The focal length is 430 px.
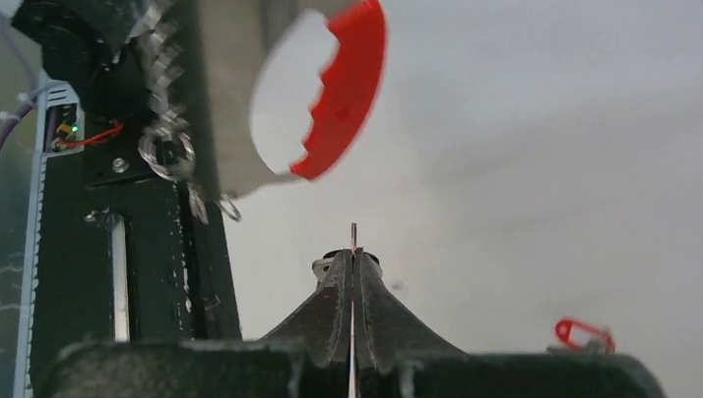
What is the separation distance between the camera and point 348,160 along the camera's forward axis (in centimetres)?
43.0

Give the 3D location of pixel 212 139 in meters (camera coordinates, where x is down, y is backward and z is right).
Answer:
(-0.023, -0.166, -0.054)

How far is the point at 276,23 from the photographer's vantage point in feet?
0.464

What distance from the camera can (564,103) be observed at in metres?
0.486

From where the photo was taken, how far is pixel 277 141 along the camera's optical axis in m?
0.439

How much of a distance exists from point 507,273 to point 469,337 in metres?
0.071

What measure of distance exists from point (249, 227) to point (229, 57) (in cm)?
26.0

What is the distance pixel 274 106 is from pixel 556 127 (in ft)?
1.019

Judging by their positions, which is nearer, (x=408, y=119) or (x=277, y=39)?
(x=277, y=39)

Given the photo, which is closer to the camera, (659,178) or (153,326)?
(153,326)

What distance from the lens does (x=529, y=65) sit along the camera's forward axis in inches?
20.36

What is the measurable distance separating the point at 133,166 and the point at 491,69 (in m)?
0.409

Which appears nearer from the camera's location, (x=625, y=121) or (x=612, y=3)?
(x=625, y=121)

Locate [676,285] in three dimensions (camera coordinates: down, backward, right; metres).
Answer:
(0.078, -0.374, 0.294)

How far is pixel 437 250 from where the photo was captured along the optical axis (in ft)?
1.253

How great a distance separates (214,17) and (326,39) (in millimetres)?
415

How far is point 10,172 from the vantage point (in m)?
0.400

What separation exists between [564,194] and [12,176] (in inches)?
20.90

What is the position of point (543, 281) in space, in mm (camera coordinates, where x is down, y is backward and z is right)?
(73, -370, 170)

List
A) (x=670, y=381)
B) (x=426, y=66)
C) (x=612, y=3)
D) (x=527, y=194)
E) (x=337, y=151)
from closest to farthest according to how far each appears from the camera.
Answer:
(x=337, y=151) → (x=670, y=381) → (x=527, y=194) → (x=426, y=66) → (x=612, y=3)

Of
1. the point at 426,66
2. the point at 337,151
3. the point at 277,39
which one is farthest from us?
the point at 426,66

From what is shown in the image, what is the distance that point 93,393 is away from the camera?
0.100 feet

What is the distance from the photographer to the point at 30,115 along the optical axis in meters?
0.438
